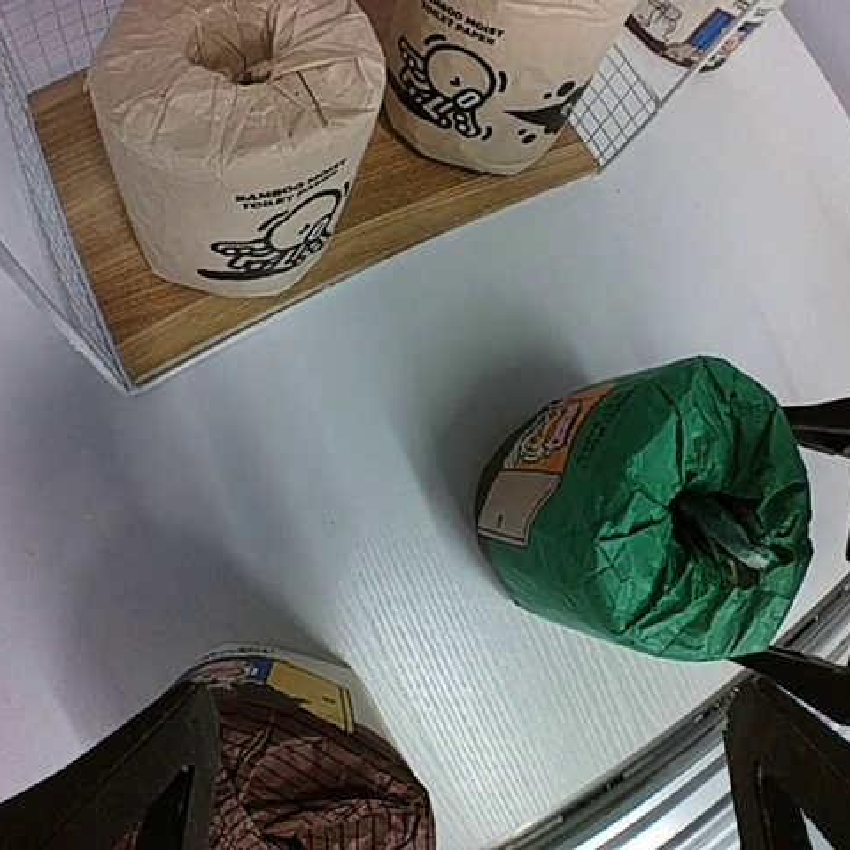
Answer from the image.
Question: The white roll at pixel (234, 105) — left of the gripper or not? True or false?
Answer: True

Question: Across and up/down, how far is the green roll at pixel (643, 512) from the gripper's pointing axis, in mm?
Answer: right by 54 / down by 21

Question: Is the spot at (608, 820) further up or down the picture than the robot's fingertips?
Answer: Down

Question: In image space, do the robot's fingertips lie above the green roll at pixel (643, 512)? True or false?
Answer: False

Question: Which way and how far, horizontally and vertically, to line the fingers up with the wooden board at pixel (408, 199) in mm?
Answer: left by 36 / up by 61

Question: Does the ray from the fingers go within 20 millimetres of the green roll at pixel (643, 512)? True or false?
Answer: False

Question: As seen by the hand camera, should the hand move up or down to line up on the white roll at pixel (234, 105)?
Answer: up

